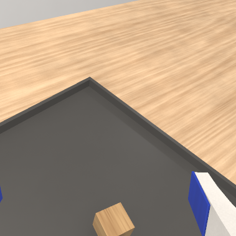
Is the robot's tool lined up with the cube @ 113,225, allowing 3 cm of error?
no
